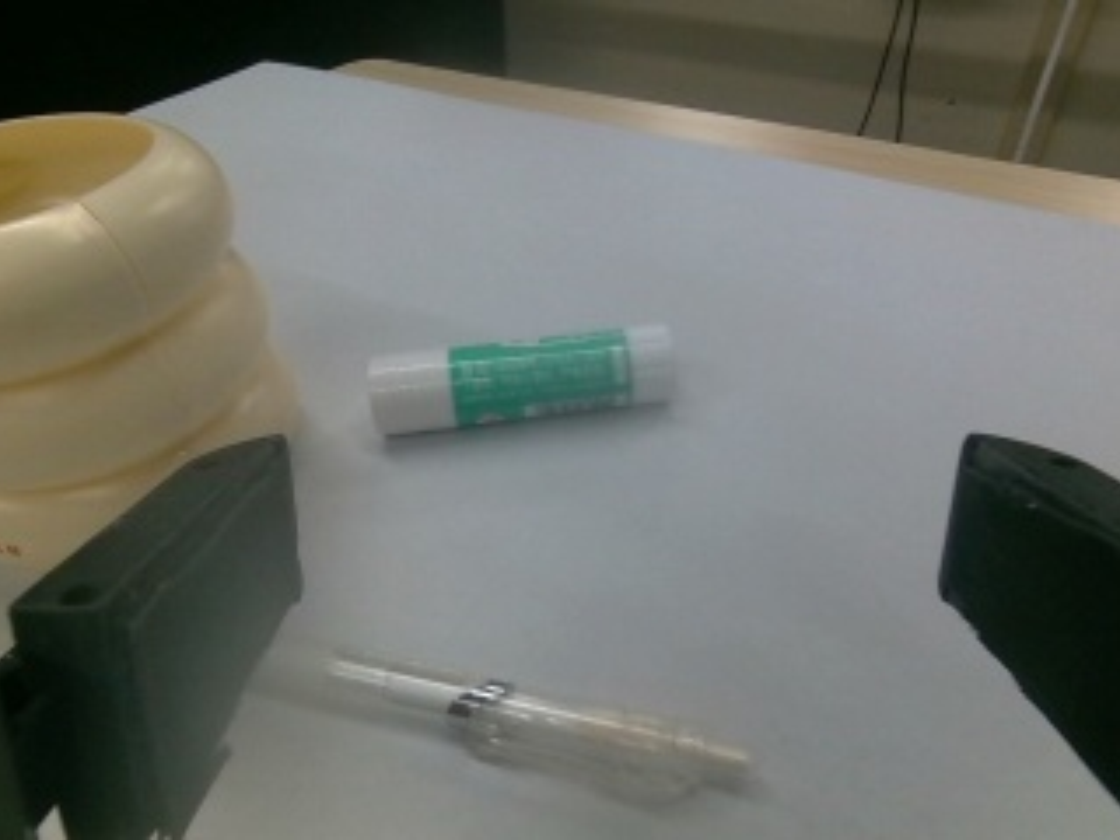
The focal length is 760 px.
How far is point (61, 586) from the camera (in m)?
0.063
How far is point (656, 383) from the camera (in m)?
0.240
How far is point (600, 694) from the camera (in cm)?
17.5
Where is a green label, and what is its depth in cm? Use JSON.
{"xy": [561, 376], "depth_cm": 23.6}
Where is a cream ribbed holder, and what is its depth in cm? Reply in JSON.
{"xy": [40, 316], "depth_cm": 16.0}
